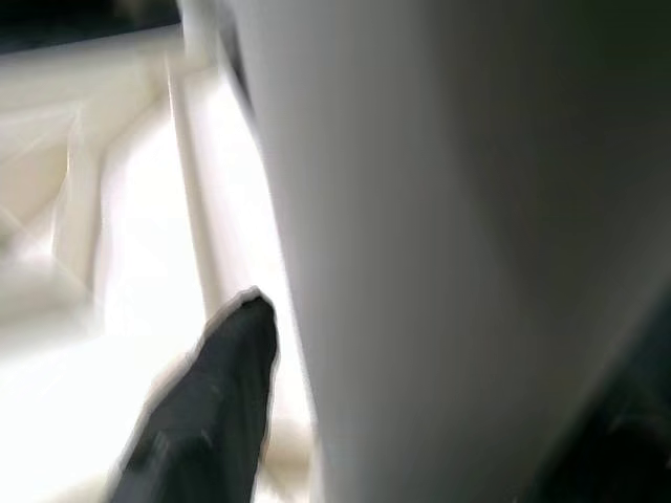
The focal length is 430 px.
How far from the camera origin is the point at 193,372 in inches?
2.93

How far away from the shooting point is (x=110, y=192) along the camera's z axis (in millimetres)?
302

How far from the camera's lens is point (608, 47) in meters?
0.087

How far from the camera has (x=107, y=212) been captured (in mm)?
286

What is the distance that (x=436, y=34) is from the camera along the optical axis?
3.82 inches

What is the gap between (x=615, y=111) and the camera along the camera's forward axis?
9.1cm

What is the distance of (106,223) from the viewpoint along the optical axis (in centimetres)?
27.8

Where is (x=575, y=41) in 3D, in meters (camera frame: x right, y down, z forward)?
(0.047, -0.041, 0.084)

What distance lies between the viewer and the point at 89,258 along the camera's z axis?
25.6cm

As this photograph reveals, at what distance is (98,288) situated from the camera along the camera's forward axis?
23.9cm
